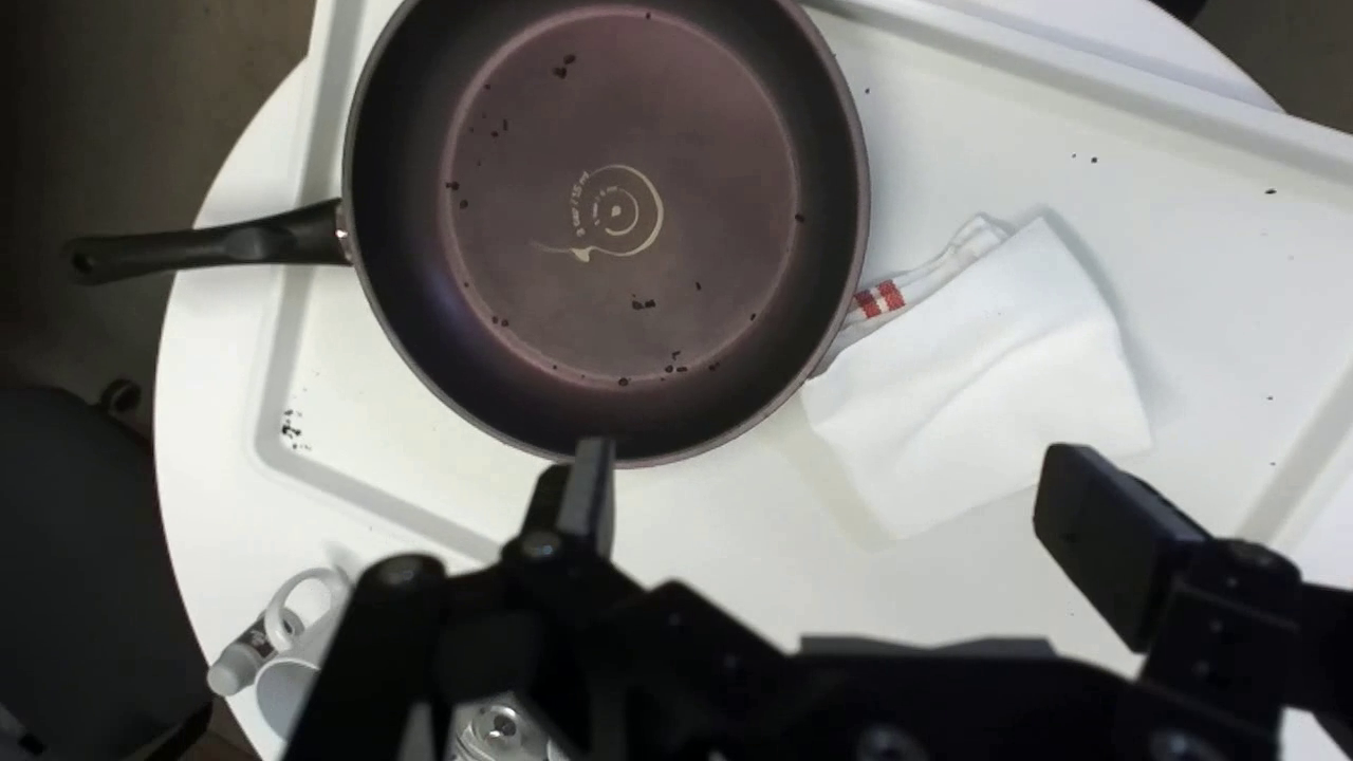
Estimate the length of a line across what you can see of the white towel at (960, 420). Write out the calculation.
Physical size ≈ 18.4 cm
Edges: (855, 492), (1114, 316)
Size in pixels = √((1114 − 855)² + (492 − 316)²) = 313 px
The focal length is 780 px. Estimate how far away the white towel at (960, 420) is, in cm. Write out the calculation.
Distance = focal length × physical size / size in pixels = 780 × 18.4 / 313 = 45.9 cm
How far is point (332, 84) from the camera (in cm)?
50.3
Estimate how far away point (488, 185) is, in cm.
51.5
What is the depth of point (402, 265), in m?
0.51
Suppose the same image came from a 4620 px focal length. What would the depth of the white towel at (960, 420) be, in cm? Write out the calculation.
Distance = focal length × physical size / size in pixels = 4620 × 18.4 / 313 = 271.6 cm
